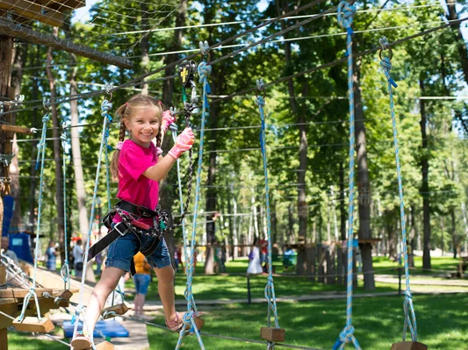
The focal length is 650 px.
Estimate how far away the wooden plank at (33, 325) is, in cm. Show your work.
Endpoints: (13, 324), (53, 325)
Actual size ≈ 26.3 cm
Apparent size = √((53 − 13)² + (325 − 324)²) = 40 px
Distance = focal length × actual size ÷ apparent size = 650 × 26.3 ÷ 40 = 427.4 cm
